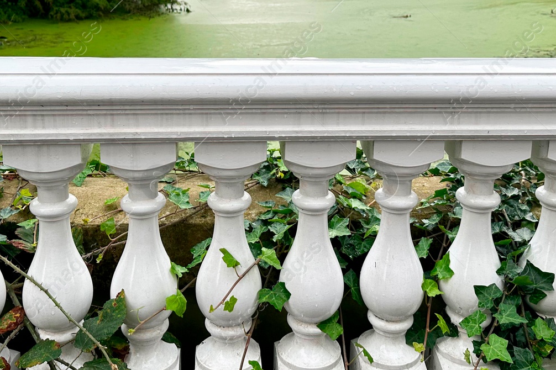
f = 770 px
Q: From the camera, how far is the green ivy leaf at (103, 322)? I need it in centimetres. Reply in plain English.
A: The photo places the green ivy leaf at (103, 322) at a depth of 155 centimeters.
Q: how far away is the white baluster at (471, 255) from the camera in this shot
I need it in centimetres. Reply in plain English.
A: The white baluster at (471, 255) is at a depth of 157 centimeters.
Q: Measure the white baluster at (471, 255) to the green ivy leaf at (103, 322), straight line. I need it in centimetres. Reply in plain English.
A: The green ivy leaf at (103, 322) lies at a distance from the white baluster at (471, 255) of about 76 centimeters.
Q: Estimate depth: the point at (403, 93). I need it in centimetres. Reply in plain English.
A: From the viewpoint of this photo, the point at (403, 93) is 152 centimeters away.
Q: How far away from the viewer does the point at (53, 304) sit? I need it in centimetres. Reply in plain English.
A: The estimated depth of the point at (53, 304) from the camera is 156 centimeters.
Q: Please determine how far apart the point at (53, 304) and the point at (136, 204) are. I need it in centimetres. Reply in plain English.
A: The actual distance between the point at (53, 304) and the point at (136, 204) is close to 26 centimeters.
